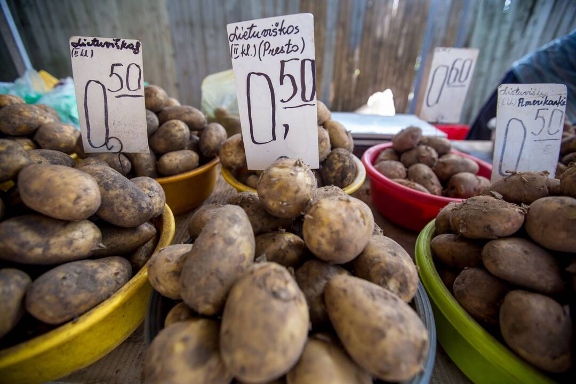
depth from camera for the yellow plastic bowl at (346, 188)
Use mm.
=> 566
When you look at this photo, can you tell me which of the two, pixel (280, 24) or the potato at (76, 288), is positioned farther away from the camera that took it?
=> pixel (280, 24)
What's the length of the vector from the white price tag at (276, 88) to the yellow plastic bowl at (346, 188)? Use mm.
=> 203
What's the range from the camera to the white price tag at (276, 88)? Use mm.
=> 485
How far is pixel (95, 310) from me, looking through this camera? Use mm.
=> 361
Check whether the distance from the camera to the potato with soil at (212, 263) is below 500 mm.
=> Yes.
